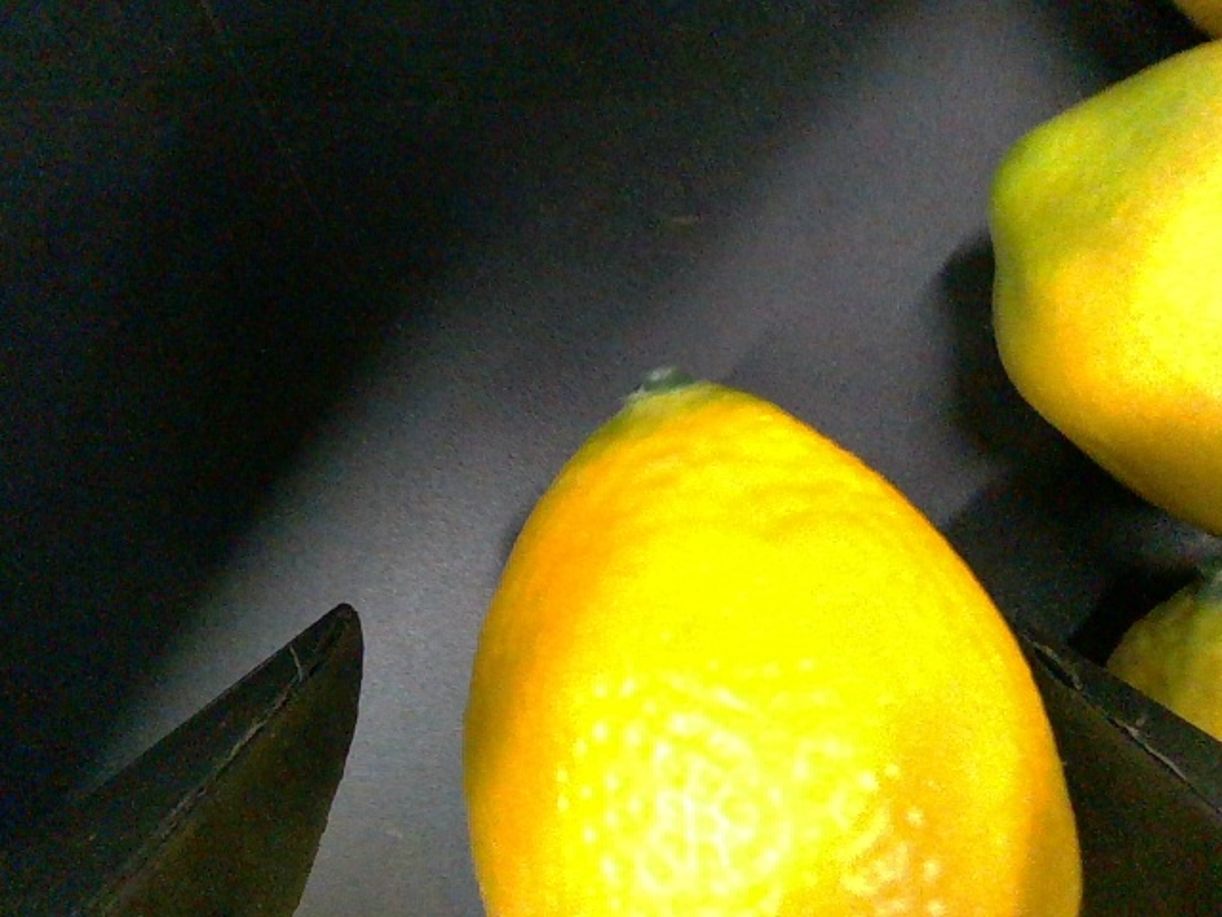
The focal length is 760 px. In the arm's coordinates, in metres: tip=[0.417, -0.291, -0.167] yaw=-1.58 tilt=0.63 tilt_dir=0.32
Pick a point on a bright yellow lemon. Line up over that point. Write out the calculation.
Bright yellow lemon: at (745, 648)
Where the gripper would land: (671, 638)
Gap right in the picture ≈ 0.011 m
Gap up in the picture ≈ 0.005 m
Picture right, in the arm's axes = (cos(yaw), sin(yaw)) = (cos(-1.58), sin(-1.58)) = (-0.009, -1.000)
Picture up, in the arm's axes = (-sin(yaw), cos(yaw)) = (1.000, -0.009)
Move = gap right × picture right + gap up × picture up = 0.011 × (-0.009, -1.000) + 0.005 × (1.000, -0.009) = (0.005, -0.011) m
New position = tip + move = (0.417, -0.291) + (0.005, -0.011) = (0.422, -0.302) m
Length of the move = √(0.005² + (-0.011)²) = 0.012 m
Lined up before moving (within 0.02 m)? 0.012 < 0.02, so yes
